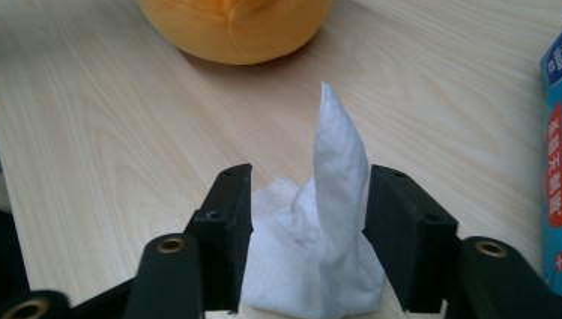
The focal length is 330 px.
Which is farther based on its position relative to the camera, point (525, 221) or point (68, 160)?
point (68, 160)

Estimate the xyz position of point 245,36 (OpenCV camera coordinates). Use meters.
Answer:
(-0.021, -0.073, 0.195)

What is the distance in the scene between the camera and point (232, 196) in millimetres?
83

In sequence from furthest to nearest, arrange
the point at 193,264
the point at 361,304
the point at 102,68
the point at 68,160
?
1. the point at 102,68
2. the point at 68,160
3. the point at 361,304
4. the point at 193,264

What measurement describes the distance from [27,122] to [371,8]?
282mm

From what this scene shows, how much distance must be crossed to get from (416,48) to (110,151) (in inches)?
8.62

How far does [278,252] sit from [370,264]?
0.141ft

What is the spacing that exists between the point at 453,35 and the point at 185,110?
193mm

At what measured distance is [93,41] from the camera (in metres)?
0.299

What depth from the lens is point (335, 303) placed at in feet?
0.434

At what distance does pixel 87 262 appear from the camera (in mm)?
172

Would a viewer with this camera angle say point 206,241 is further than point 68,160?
No

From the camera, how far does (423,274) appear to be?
7.0 cm

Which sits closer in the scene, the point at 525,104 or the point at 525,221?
the point at 525,221

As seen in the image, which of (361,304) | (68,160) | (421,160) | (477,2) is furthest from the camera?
(477,2)

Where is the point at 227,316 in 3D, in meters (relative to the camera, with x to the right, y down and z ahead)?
(-0.024, 0.071, 0.146)

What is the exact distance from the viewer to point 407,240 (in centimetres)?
7.3

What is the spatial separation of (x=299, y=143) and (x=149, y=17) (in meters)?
0.129

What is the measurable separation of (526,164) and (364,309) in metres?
0.112

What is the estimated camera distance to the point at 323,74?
226 millimetres

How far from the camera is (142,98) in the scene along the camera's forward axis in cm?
24.2

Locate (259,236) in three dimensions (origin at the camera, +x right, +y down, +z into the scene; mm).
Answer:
(-11, 38, 161)

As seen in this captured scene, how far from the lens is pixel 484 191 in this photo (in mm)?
160
